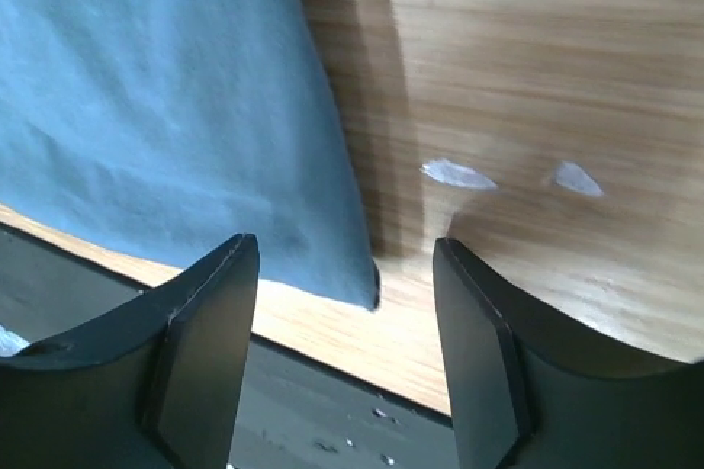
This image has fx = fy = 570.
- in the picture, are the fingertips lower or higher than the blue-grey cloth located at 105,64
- The fingertips are lower in the picture.
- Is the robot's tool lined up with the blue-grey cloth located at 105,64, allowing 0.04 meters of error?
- no
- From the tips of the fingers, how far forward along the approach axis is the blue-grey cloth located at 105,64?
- I'd say 4.1 centimeters.
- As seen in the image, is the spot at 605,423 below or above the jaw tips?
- The spot at 605,423 appears below the jaw tips in the image.
